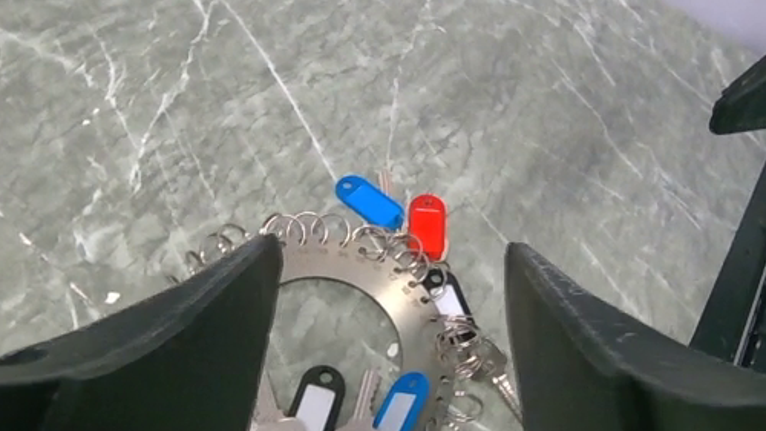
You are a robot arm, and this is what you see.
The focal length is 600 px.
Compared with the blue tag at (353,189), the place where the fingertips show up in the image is lower.
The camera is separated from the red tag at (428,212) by 15 inches.
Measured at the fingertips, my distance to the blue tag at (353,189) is 9 inches.
